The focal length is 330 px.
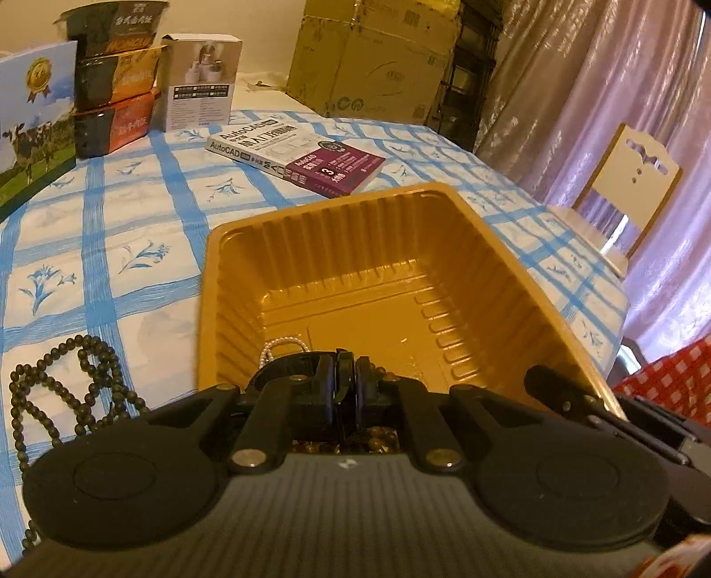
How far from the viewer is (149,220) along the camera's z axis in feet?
1.039

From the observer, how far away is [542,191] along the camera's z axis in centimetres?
145.2

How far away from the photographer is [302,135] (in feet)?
1.870

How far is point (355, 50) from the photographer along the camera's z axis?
0.692 metres

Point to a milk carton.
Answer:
(30, 125)

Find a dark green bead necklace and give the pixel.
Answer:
(85,404)

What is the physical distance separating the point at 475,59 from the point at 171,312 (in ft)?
6.124

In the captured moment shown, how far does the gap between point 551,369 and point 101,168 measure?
1.857 ft

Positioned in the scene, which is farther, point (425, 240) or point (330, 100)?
point (330, 100)

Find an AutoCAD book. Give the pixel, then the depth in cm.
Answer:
(294, 154), 48.7 cm

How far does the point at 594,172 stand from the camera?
1.139 meters

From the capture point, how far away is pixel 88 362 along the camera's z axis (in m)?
0.182

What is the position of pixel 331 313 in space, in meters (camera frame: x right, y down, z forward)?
(-0.013, 0.026, 0.277)

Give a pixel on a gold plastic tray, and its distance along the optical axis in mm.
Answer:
(479, 285), 241 mm

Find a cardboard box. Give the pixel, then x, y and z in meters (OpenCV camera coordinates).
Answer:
(368, 58), at (0.058, -0.586, 0.727)

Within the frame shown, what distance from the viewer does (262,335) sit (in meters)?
0.258

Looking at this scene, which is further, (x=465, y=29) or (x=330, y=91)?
(x=465, y=29)

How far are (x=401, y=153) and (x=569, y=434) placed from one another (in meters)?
0.730

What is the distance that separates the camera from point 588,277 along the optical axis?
545 mm

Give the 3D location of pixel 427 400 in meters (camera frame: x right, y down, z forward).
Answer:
(0.022, 0.032, 0.084)

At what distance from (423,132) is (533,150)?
38.25 inches

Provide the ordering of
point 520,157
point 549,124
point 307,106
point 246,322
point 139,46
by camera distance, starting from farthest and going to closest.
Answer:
point 520,157, point 549,124, point 307,106, point 139,46, point 246,322

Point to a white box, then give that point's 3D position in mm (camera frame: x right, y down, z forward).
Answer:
(199, 80), at (-265, -363, 475)
